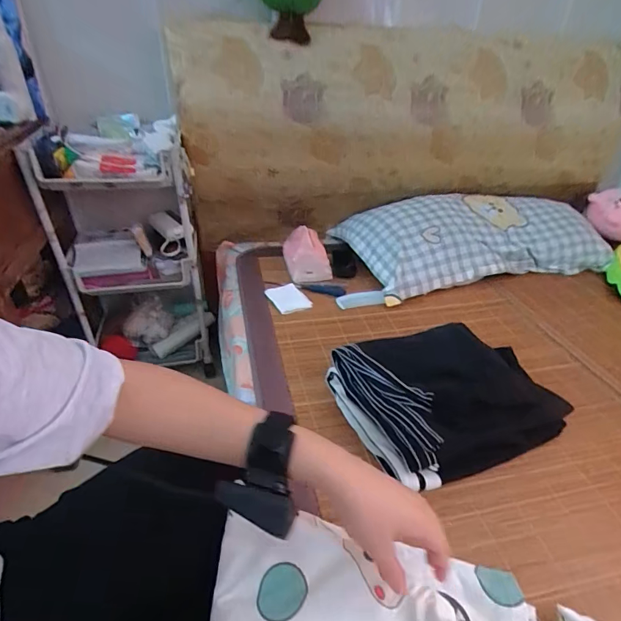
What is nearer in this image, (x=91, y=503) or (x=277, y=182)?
(x=91, y=503)

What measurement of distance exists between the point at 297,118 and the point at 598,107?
0.83 metres

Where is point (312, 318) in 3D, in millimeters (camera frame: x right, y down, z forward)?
(3, 17, 807)

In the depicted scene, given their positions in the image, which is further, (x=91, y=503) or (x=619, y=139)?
(x=619, y=139)

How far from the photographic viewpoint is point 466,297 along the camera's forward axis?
34.75 inches

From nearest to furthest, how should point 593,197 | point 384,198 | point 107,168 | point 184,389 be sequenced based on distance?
point 184,389 → point 107,168 → point 384,198 → point 593,197

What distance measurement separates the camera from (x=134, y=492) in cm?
48.1

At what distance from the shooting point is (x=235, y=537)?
43.2cm

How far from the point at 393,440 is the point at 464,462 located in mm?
91

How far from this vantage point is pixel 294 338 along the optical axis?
753 mm

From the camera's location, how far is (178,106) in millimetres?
852

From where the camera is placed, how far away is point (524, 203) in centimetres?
109.4

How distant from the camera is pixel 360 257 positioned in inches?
37.89

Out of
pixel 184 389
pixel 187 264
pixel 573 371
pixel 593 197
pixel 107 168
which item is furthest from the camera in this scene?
pixel 593 197

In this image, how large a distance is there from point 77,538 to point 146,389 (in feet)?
0.88

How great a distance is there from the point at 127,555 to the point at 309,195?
2.665 feet

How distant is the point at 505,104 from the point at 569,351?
0.60 meters

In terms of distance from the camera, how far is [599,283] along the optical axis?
3.155ft

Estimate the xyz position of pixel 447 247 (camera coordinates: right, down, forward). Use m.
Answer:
(0.316, -0.146, 0.929)

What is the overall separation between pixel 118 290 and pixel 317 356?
531 mm

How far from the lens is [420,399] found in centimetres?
53.1

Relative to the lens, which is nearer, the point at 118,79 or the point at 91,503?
the point at 91,503

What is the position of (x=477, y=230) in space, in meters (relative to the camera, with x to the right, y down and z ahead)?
(0.404, -0.195, 0.975)
